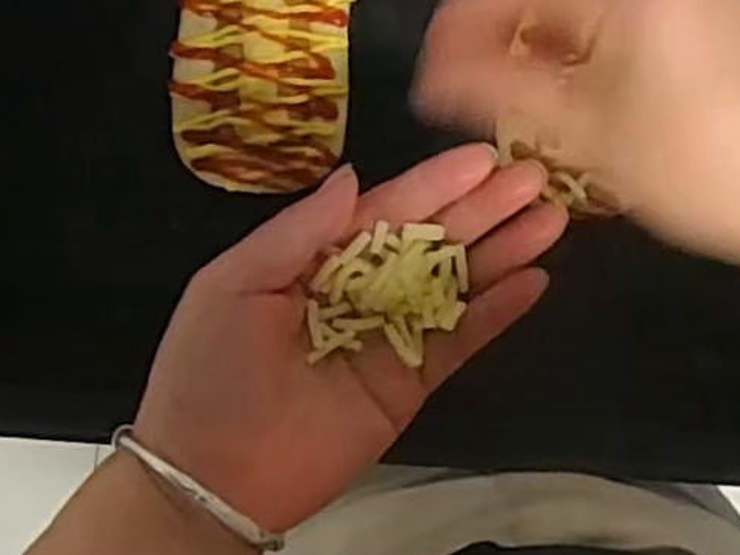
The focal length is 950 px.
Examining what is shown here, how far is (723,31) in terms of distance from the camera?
230 millimetres

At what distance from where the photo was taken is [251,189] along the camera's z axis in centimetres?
44.6

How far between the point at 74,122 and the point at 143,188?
1.85 inches

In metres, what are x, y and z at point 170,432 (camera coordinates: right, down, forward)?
(-0.064, 0.050, 0.310)

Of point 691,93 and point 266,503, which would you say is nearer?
point 691,93

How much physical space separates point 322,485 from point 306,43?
204 millimetres

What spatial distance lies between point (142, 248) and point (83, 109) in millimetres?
74

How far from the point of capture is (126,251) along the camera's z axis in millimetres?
485

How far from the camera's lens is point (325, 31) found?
43.4cm

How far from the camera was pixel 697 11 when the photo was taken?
0.759 feet

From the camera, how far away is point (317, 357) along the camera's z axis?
13.17 inches

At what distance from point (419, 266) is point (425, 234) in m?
0.012

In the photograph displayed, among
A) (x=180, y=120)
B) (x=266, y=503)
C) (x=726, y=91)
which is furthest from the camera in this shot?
(x=180, y=120)

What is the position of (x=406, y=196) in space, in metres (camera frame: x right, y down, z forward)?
(0.013, -0.029, 0.339)

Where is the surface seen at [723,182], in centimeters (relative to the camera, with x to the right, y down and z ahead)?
(9.0, -2.4, 23.7)

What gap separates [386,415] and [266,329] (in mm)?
56

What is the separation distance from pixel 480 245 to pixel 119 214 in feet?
0.720

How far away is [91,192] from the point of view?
18.78 inches

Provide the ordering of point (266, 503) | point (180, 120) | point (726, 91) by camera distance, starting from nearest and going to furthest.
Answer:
point (726, 91), point (266, 503), point (180, 120)

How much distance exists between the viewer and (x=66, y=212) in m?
0.466

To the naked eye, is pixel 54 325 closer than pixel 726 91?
No

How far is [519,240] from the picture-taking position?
1.119 feet

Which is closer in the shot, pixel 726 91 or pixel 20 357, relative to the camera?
pixel 726 91
